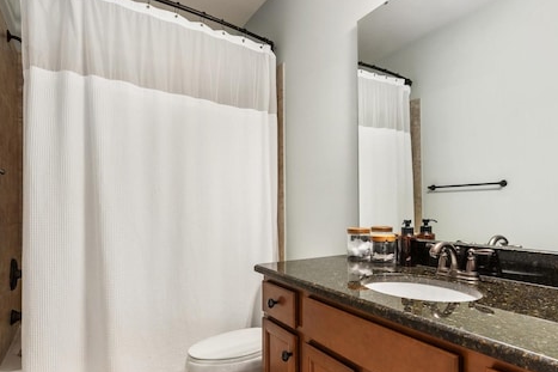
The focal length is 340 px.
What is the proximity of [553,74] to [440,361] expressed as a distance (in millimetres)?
954

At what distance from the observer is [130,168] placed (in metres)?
1.93

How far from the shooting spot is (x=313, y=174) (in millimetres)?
2097

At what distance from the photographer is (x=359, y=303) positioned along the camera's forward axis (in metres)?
0.86

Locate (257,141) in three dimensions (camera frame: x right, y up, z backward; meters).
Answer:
(-0.13, 0.29, -2.31)

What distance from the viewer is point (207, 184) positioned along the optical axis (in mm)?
2132

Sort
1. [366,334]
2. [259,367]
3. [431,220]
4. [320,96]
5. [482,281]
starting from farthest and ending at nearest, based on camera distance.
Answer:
[320,96] → [259,367] → [431,220] → [482,281] → [366,334]

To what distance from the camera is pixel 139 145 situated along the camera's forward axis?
6.47ft

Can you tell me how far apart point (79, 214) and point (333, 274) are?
1.33 m

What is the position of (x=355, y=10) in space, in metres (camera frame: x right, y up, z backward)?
(0.41, 0.91, -1.83)

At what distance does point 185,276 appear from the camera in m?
2.03

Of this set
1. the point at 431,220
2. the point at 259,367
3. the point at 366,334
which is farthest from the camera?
the point at 259,367

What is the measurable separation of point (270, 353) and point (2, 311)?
5.02 ft

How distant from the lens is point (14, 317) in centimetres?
216

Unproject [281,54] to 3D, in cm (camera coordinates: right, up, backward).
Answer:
(3, 90, -244)

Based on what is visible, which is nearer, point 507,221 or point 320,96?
point 507,221

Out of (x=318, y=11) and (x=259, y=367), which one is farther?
(x=318, y=11)

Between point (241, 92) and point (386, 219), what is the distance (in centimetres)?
128

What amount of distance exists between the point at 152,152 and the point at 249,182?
0.60m

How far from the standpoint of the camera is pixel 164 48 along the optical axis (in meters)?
2.08

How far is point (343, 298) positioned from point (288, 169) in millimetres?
1504

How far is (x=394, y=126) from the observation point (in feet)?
5.31

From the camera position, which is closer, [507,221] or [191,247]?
[507,221]
